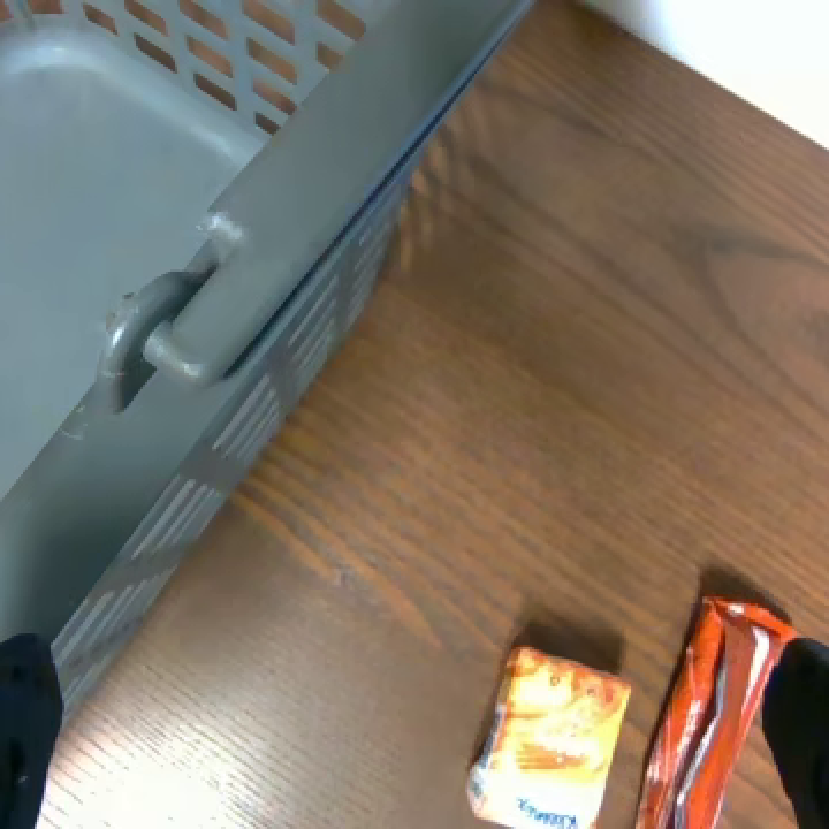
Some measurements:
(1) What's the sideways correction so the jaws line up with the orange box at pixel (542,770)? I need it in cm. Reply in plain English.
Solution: The left/right displacement of the orange box at pixel (542,770) relative to the tool tip is 5.8 cm right.
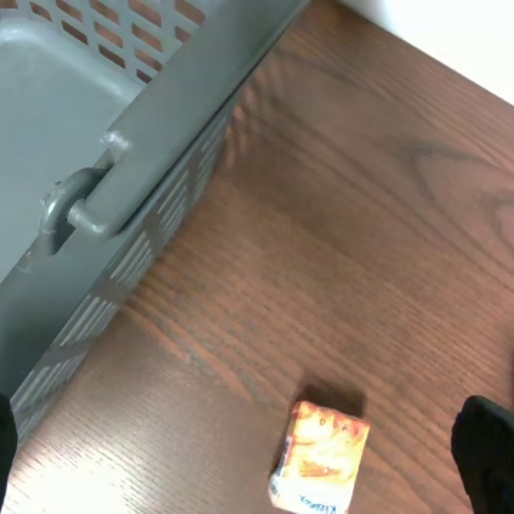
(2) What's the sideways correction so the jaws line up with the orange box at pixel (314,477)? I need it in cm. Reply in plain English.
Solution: The left/right displacement of the orange box at pixel (314,477) relative to the tool tip is 5.8 cm right.
